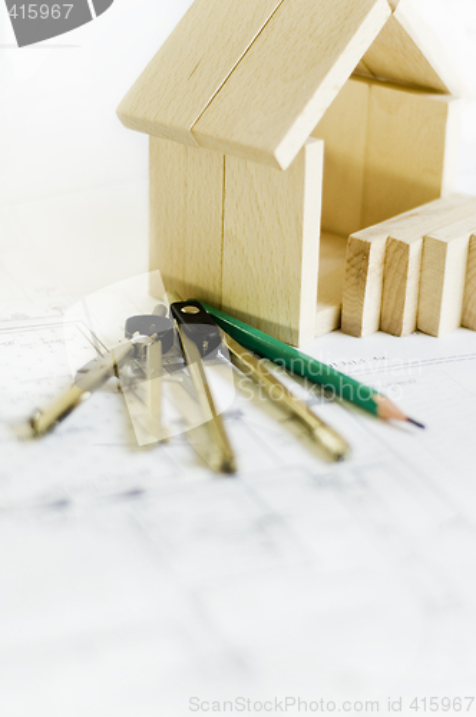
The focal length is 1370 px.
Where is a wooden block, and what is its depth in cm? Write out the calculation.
Location: (274, 244)
Endpoints: (271, 334), (274, 169)
Apparent size = √((274 − 271)² + (334 − 169)²) = 165 px
True size ≈ 6.3 cm
Depth = focal length × true size / apparent size = 1370 × 6.3 / 165 = 52.3 cm
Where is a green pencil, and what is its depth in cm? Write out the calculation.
Location: (308, 366)
Endpoints: (202, 303), (423, 426)
Apparent size = √((423 − 202)² + (426 − 303)²) = 253 px
True size ≈ 9.3 cm
Depth = focal length × true size / apparent size = 1370 × 9.3 / 253 = 50.4 cm
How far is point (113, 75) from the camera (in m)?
0.738
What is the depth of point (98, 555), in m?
0.422
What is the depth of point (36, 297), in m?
0.570
